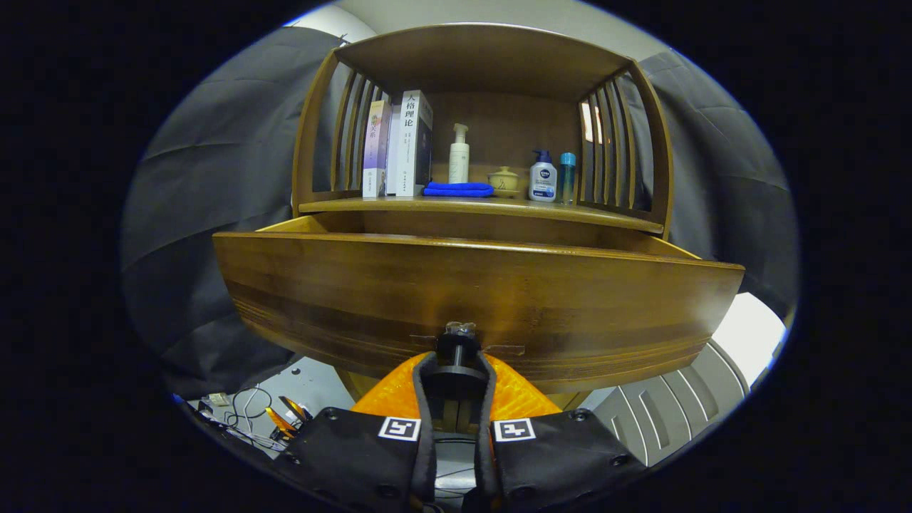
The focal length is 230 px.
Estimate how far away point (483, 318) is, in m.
0.14
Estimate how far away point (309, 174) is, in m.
0.28
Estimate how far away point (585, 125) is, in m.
0.43
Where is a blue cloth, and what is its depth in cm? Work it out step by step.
Pixel: (476, 189)
Opposite edges: (423, 189), (493, 190)
Size in the image = √((493 - 423)² + (190 - 189)²) = 70 px
Actual size ≈ 13.4 cm
Distance from the camera = focal length · actual size / size in the image = 230 · 13.4 / 70 = 44.0 cm
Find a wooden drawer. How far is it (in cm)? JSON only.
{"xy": [593, 303], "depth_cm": 12.8}
